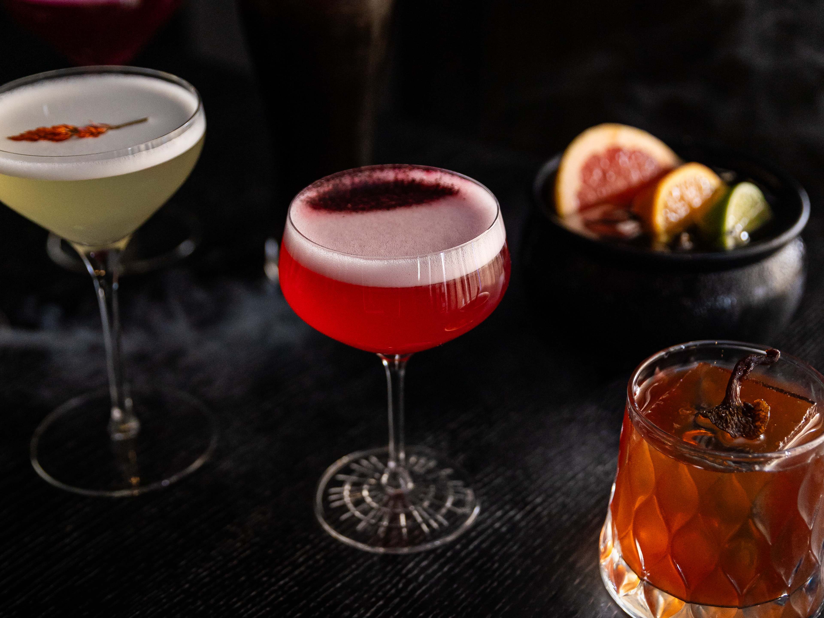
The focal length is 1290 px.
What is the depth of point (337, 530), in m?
0.545
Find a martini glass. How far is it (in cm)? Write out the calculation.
Position in the image: (395, 311)
Endpoints: (395, 165), (395, 551)
Span in the image = 551 − 165 = 386 px
Actual span ≈ 15.7 cm
Depth = focal length × actual span ÷ span in the image = 1290 × 15.7 ÷ 386 = 52.5 cm
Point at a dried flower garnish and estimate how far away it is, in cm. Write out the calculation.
Position in the image: (69, 132)
Endpoints: (6, 138), (148, 118)
Span in the image = √((148 − 6)² + (138 − 118)²) = 143 px
Actual span ≈ 6.1 cm
Depth = focal length × actual span ÷ span in the image = 1290 × 6.1 ÷ 143 = 55.0 cm
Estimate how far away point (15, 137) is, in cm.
55.4
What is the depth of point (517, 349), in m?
0.646
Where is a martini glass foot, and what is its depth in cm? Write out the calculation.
Position in the image: (129, 459)
Endpoints: (31, 456), (215, 431)
Span in the image = √((215 − 31)² + (456 − 431)²) = 186 px
Actual span ≈ 8.6 cm
Depth = focal length × actual span ÷ span in the image = 1290 × 8.6 ÷ 186 = 59.6 cm
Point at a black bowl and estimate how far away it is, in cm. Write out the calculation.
Position in the image: (668, 278)
Endpoints: (527, 285), (804, 258)
Span in the image = √((804 − 527)² + (285 − 258)²) = 278 px
Actual span ≈ 12.9 cm
Depth = focal length × actual span ÷ span in the image = 1290 × 12.9 ÷ 278 = 59.9 cm
